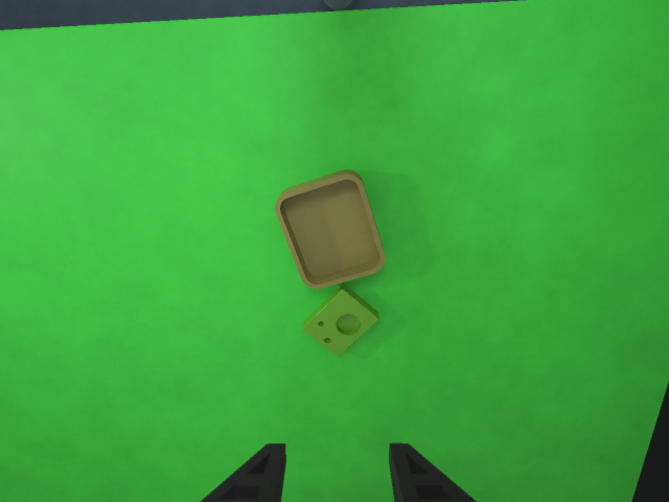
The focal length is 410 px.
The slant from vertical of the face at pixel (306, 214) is 90°.
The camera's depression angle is 68°.
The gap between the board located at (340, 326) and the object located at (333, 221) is 12 mm.
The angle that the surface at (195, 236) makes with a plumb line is 90°.
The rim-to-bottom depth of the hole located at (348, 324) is 10 mm.
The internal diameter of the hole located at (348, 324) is 29 mm.
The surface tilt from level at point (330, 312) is 1°.
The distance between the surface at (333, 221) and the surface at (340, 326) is 132 mm.
